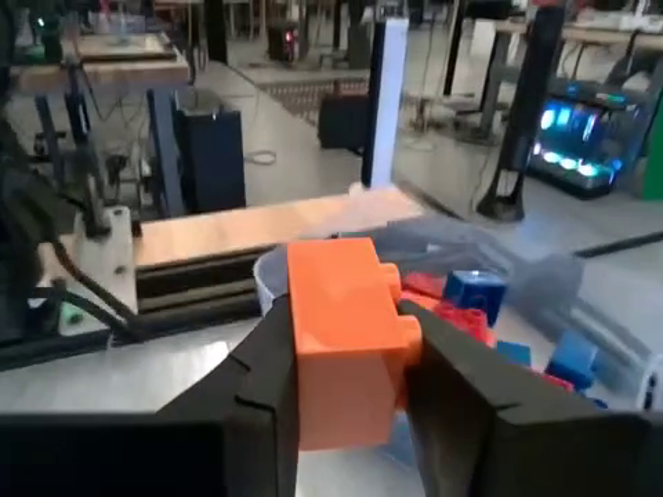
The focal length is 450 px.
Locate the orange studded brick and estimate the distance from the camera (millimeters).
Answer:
(339,338), 81 millimeters

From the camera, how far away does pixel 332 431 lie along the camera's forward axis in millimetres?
89

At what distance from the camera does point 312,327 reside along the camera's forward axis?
8.3cm

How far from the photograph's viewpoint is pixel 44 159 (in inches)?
91.34

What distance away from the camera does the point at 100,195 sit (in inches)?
16.71

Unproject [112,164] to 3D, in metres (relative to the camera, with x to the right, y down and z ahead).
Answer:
(-1.137, -0.434, 2.238)

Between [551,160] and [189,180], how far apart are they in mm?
2062

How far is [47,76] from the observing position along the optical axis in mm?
1240

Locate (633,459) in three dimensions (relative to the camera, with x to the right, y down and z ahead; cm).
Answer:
(2.5, 1.8, 4.0)

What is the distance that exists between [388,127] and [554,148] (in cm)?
112.7

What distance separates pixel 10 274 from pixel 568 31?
3037 mm

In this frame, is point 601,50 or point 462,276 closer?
point 462,276

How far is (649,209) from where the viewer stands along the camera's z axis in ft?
8.12

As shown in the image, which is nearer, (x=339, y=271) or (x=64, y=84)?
(x=339, y=271)

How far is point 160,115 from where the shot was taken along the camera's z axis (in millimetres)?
1478

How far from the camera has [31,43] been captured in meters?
1.33

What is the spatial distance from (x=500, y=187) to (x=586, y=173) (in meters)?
0.58

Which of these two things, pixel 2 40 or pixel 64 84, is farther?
pixel 64 84
